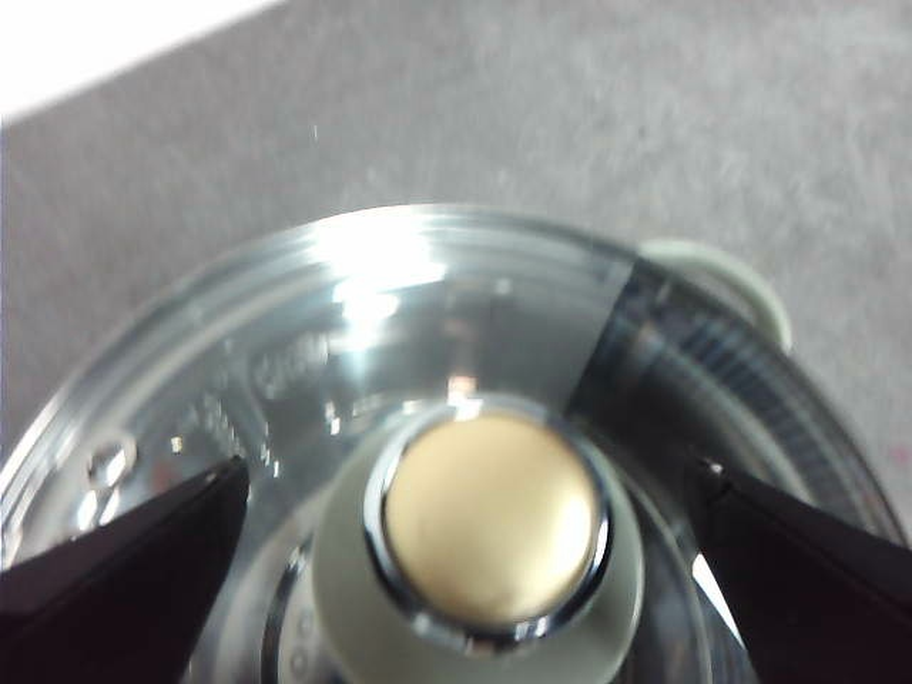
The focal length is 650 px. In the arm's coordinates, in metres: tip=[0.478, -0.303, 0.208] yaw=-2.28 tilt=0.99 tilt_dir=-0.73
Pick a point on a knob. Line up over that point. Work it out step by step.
Knob: at (492, 520)
Spot straight below the gripper: (466, 473)
Gap right in the image ≈ 0.005 m
Gap up in the image ≈ -0.012 m
Image right, in the arm's axes = (cos(yaw), sin(yaw)) = (cos(-2.28), sin(-2.28)) = (-0.651, -0.759)
Image up, in the arm's axes = (-sin(yaw), cos(yaw)) = (0.759, -0.651)
Move = gap right * image right + gap up * image up = 0.005 * (-0.651, -0.759) + (-0.012) * (0.759, -0.651) = (-0.012, 0.004) m
Target = tip + move = (0.478, -0.303) + (-0.012, 0.004) = (0.466, -0.299) m
Distance to move = sqrt((-0.012)^2 + 0.004^2) = 0.013 m
Lined up to begin with (within 0.02 m)? 0.013 < 0.02, so yes
